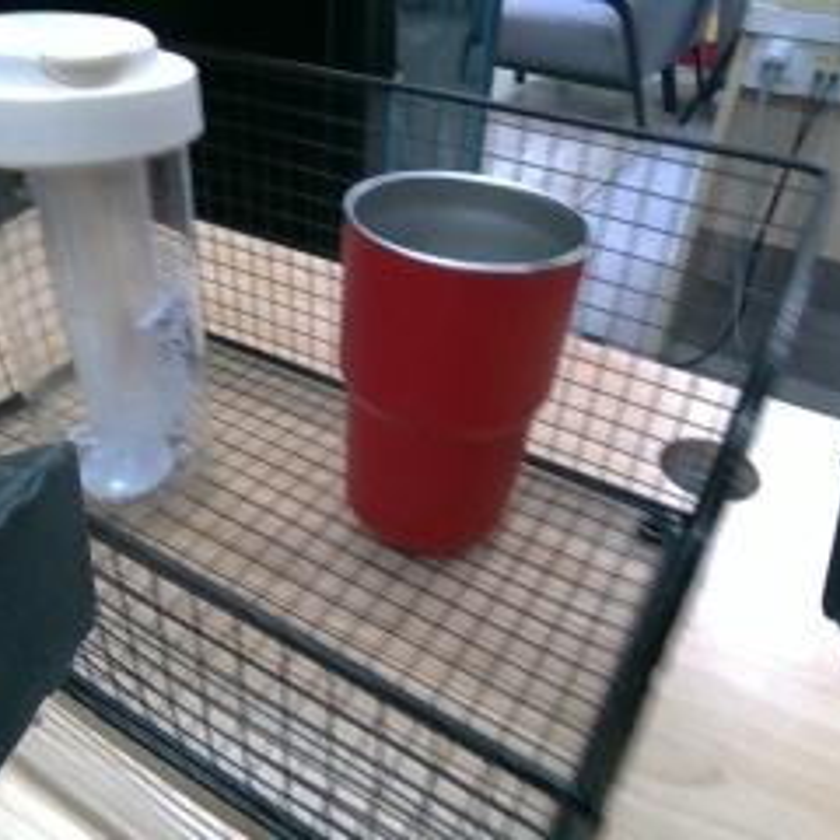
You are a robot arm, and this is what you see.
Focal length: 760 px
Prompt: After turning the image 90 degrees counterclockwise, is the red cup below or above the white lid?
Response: above

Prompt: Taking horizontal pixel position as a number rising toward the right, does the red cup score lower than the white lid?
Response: no

